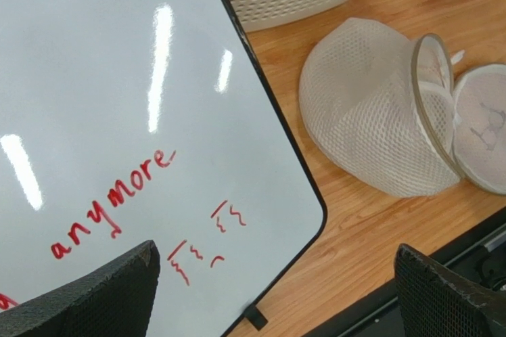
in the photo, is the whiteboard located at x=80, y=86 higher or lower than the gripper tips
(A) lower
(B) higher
(B) higher
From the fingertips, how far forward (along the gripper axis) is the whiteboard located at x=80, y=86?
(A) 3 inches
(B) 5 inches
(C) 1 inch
(B) 5 inches
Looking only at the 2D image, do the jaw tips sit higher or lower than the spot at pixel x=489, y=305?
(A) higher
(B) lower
(A) higher
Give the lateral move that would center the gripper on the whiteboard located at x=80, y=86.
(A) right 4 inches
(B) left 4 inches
(B) left 4 inches
